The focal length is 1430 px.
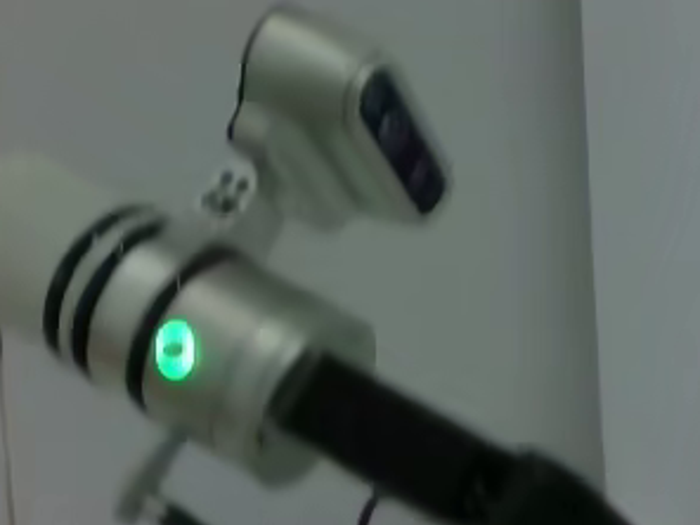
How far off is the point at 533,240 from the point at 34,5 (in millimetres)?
331

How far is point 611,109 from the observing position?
85.0cm

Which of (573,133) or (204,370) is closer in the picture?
(204,370)

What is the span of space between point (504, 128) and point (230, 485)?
27.4 cm

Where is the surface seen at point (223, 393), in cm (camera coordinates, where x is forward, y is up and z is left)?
(42.1, -3.9, 3.7)

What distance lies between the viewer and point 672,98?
31.36 inches

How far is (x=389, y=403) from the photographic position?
0.410 meters

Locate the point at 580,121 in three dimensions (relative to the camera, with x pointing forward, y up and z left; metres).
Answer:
(0.896, 0.087, -0.143)

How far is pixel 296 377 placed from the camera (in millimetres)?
414

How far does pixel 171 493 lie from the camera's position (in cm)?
82.9

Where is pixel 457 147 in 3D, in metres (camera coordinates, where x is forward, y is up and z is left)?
(0.872, 0.070, -0.065)

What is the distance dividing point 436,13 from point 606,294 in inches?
7.86

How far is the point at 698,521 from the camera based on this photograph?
0.823 m

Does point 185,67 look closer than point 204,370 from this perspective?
No

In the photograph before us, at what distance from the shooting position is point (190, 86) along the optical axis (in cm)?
81.0

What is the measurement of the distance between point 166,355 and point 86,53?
0.397m

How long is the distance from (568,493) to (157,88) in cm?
46.8

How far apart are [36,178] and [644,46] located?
0.451m

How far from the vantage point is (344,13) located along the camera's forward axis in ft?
2.752

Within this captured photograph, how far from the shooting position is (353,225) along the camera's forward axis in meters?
0.853
